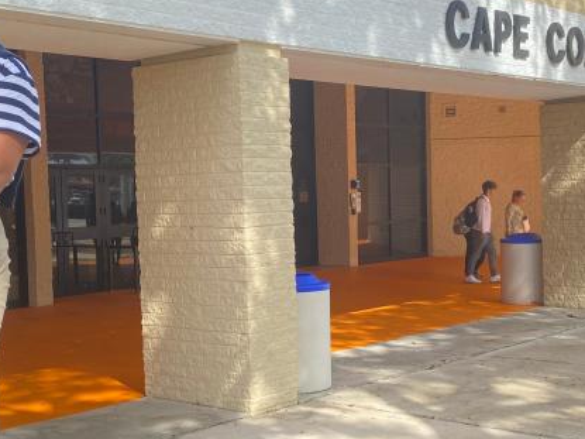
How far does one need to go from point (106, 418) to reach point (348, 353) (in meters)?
3.43

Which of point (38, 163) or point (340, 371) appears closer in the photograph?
point (340, 371)

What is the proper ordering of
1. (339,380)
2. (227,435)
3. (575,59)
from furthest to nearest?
(575,59)
(339,380)
(227,435)

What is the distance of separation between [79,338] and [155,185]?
4291 millimetres

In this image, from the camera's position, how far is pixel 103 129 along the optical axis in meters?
16.1

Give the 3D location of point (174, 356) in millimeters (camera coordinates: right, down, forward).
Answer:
(-937, 1081, 7716)

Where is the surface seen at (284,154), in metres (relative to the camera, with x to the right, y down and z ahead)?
(-0.07, -0.49, 7.51)

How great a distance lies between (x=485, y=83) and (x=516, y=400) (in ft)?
14.1

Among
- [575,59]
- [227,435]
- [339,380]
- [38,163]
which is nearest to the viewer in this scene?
[227,435]

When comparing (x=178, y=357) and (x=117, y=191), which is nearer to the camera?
(x=178, y=357)

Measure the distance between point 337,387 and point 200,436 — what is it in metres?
1.97

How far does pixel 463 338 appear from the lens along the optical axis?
10829mm

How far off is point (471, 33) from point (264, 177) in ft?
10.9

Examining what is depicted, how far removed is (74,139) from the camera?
617 inches

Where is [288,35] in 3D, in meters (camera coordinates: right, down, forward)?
(-0.04, -1.38, 7.51)

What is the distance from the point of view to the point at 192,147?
7.47 metres

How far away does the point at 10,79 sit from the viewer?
2802mm

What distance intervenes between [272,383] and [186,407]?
0.72 metres

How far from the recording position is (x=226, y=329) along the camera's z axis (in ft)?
24.1

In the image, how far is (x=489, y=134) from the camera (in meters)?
22.0

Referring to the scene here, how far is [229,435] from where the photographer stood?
6.70 m

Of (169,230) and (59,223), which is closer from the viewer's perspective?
(169,230)

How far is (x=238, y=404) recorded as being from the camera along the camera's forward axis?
288 inches
